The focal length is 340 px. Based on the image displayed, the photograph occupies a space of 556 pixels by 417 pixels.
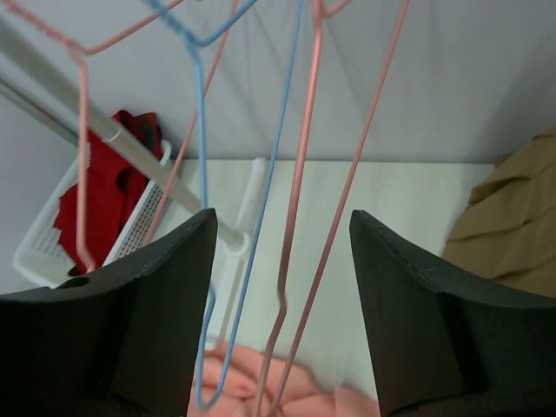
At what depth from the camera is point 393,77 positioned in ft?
1.32

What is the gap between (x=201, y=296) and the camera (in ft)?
0.41

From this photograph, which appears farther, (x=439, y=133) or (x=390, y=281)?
(x=439, y=133)

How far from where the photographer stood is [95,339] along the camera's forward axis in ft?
0.21

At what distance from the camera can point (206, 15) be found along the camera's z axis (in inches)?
15.42

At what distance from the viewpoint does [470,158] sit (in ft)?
1.65

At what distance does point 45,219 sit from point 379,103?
0.72 meters

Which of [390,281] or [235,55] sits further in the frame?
[235,55]

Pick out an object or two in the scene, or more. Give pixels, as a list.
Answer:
- blue hanger (273,160)

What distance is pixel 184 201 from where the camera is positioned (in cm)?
43.1

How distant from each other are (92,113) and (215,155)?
34.5 centimetres

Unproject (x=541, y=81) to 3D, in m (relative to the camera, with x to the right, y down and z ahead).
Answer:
(0.267, -0.132, 0.370)

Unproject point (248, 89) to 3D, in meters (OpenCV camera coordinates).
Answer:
(-0.060, -0.159, 0.471)

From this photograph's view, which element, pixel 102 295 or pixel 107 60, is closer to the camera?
pixel 102 295

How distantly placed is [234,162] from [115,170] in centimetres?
23.7

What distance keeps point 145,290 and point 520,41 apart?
407 millimetres

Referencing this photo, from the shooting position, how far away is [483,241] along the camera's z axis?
0.45m

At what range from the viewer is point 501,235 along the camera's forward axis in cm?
41.8
